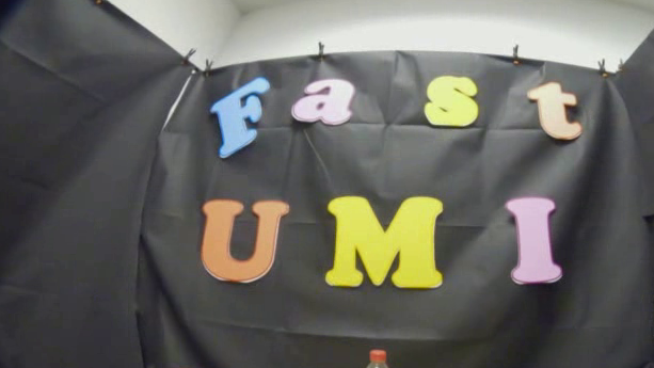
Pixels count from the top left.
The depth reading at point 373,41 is 57 in.
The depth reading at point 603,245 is 31 in.
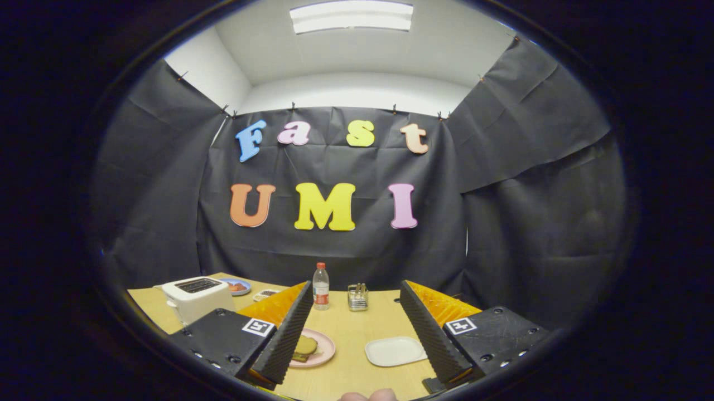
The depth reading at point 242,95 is 46 in.
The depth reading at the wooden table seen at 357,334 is 16 in.
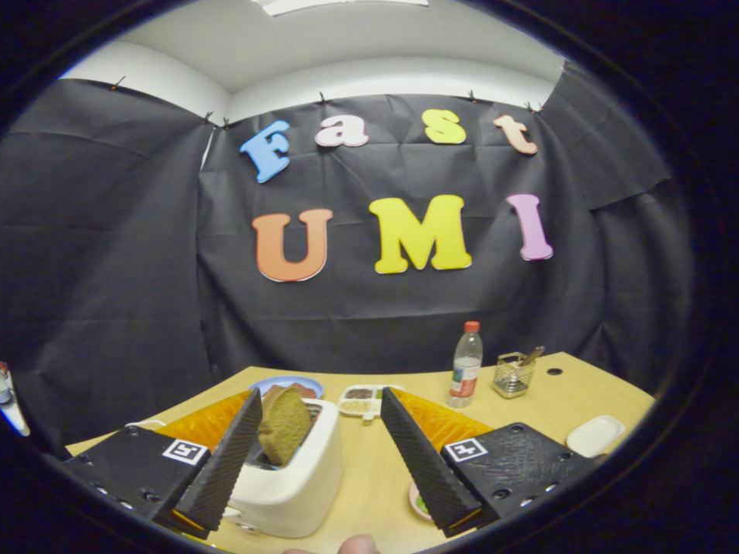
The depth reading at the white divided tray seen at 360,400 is 21 in.
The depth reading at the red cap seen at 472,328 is 20 in.
